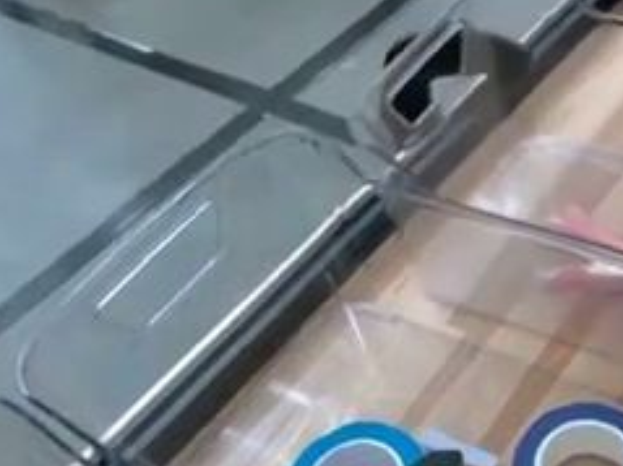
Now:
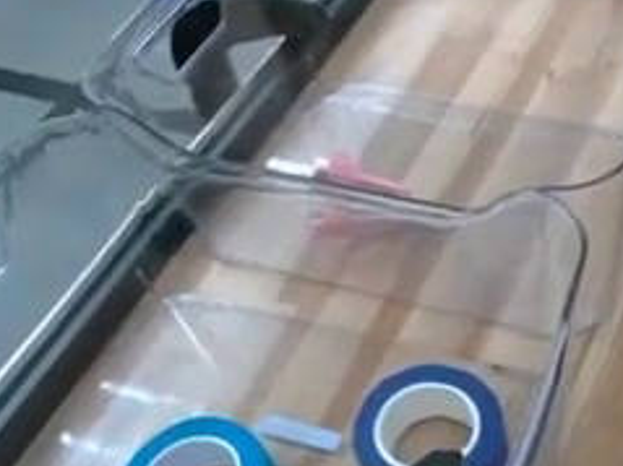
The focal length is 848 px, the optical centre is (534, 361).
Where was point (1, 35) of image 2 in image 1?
[209, 38]
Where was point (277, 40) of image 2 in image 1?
[479, 77]
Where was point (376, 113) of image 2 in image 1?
[564, 156]
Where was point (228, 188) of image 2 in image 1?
[416, 208]
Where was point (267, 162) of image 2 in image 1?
[454, 188]
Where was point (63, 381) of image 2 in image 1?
[248, 367]
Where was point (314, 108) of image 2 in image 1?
[504, 144]
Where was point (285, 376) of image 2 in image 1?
[449, 395]
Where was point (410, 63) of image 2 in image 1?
[604, 112]
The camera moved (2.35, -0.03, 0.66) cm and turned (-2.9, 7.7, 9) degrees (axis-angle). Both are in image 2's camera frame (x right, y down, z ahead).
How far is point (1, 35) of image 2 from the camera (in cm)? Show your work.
Match in image 1: (209, 38)
Lens distortion: too large to triangulate
Depth ~ 221.0 cm
